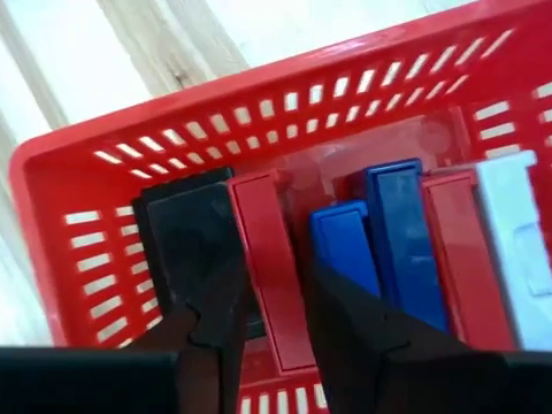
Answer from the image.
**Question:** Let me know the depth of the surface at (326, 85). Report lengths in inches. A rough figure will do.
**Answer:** 4 in

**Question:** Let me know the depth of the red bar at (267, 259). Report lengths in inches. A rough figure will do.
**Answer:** 4 in

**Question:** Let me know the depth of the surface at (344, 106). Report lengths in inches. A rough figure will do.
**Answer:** 5 in

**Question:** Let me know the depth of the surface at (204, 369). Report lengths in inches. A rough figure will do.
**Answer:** 2 in

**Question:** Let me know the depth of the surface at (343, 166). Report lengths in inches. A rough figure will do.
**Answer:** 6 in

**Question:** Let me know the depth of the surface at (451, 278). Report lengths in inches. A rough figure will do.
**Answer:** 4 in

